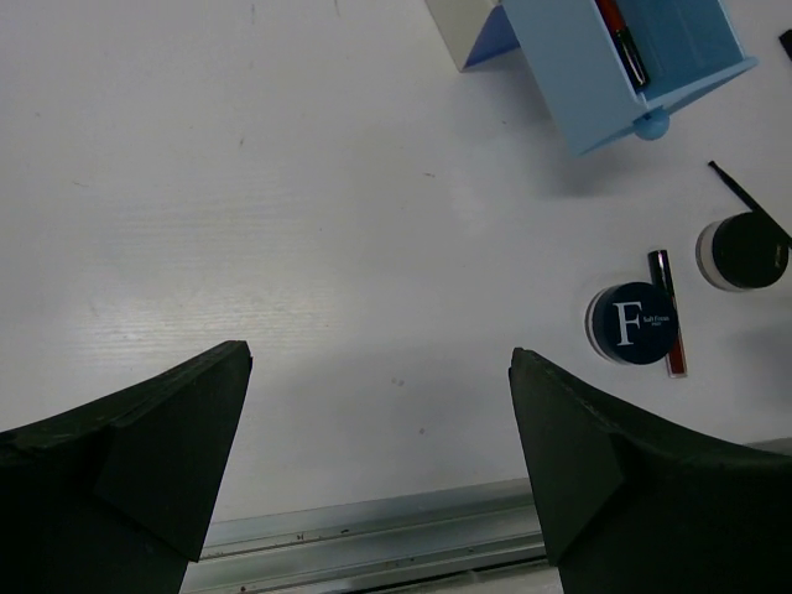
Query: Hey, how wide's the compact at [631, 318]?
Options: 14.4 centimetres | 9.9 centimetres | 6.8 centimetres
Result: 6.8 centimetres
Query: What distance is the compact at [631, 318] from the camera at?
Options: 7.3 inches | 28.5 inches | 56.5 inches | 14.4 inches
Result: 14.4 inches
